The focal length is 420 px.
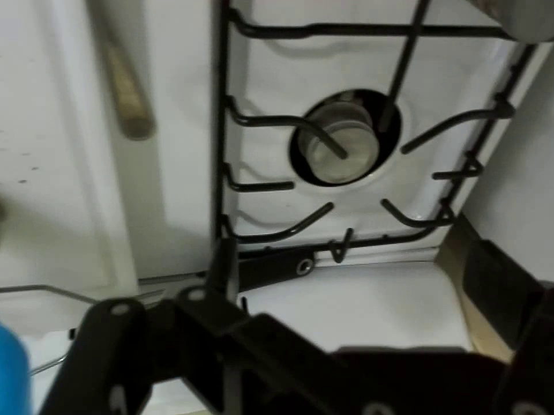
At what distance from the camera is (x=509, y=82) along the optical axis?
33.9cm

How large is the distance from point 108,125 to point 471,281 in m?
0.205

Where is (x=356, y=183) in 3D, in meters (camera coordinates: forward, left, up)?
(0.394, -0.074, 0.023)

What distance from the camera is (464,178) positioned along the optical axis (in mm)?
363

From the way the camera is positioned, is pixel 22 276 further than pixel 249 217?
No

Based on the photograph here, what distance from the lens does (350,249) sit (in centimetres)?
45.2

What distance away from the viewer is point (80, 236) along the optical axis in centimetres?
28.9

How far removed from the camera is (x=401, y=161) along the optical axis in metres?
0.388

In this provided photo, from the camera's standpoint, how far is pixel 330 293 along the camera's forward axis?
1.475 feet

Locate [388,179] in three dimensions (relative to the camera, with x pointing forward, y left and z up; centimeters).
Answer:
(40.0, -10.5, 2.6)

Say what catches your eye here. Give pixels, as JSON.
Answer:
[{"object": "round grey stove burner", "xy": [342, 139]}]

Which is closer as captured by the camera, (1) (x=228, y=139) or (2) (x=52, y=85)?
(2) (x=52, y=85)

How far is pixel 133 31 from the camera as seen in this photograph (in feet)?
0.797

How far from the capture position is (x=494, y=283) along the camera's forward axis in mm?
139

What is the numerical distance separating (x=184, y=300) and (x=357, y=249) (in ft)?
1.186

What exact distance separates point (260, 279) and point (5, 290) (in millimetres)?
216

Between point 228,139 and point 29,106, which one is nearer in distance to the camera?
point 29,106

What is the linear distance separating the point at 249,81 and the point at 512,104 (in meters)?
0.216
